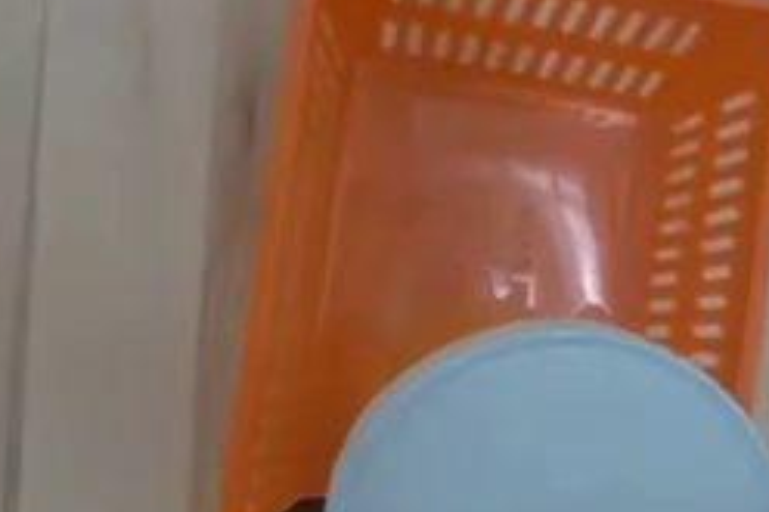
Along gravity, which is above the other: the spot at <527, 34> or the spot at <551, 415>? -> The spot at <551, 415>
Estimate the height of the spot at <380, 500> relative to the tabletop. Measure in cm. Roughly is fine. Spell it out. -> Eighteen centimetres
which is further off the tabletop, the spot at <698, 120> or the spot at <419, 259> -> The spot at <698, 120>
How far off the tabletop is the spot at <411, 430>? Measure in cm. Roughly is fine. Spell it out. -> Eighteen centimetres
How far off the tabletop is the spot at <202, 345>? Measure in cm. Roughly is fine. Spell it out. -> Zero centimetres
